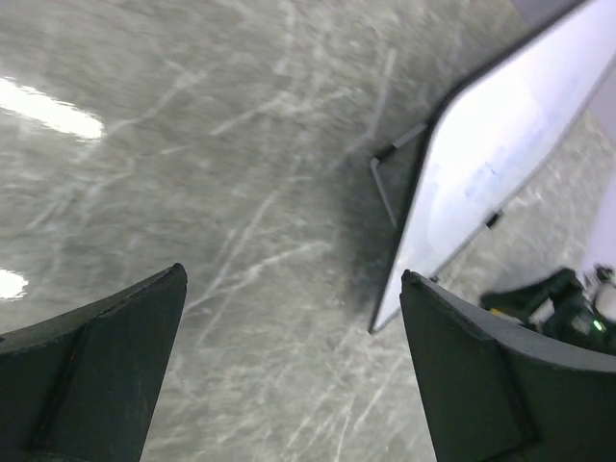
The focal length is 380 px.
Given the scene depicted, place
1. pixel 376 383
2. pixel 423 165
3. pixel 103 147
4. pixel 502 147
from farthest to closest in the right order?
pixel 376 383, pixel 502 147, pixel 103 147, pixel 423 165

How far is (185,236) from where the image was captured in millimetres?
317

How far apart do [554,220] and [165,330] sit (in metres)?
0.736

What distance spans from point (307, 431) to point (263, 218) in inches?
10.05

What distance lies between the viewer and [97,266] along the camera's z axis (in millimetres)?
284

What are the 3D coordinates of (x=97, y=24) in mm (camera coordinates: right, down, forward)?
(-145, -145, 259)

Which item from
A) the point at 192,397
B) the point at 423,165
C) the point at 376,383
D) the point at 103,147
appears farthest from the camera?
the point at 376,383

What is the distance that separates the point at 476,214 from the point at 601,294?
0.265 meters

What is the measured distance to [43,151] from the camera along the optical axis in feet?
0.835

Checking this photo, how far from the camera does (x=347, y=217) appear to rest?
1.341 ft

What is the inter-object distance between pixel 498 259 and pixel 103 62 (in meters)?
0.573

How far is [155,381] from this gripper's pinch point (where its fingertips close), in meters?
0.060

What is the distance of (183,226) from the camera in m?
0.315

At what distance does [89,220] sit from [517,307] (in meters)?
0.522

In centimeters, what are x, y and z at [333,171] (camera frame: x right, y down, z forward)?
(2.8, -6.4, 38.9)

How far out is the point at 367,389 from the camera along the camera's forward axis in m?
0.472

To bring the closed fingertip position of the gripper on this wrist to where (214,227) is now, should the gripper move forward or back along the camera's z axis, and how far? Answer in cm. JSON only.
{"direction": "forward", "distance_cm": 18.0}

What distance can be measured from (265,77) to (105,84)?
12.9cm

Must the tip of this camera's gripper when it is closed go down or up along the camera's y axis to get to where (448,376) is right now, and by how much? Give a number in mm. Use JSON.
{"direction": "down", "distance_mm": 21}

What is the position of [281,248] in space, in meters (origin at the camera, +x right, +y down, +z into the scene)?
(-0.025, 0.015, 0.370)

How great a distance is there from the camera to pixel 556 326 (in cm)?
48.3

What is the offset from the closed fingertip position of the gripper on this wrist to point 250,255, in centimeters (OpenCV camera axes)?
(-4.6, 0.3, 20.4)

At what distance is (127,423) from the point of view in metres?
0.104

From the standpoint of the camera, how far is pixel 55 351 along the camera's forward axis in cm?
7.4

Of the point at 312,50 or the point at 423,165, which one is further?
the point at 312,50

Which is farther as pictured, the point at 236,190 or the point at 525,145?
the point at 525,145

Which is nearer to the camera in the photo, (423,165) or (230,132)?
(423,165)
